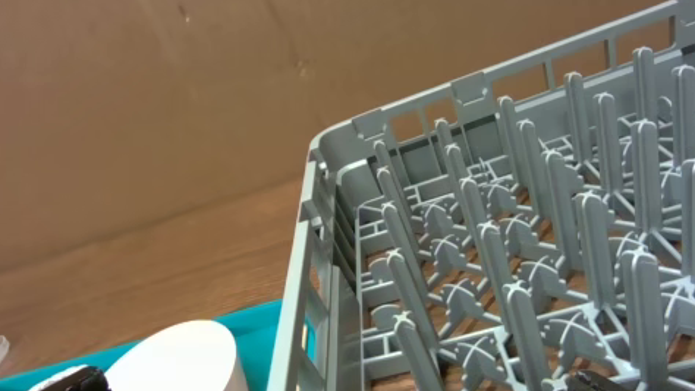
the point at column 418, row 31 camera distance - 0.553 meters
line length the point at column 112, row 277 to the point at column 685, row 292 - 0.607 meters
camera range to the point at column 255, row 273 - 0.486 meters
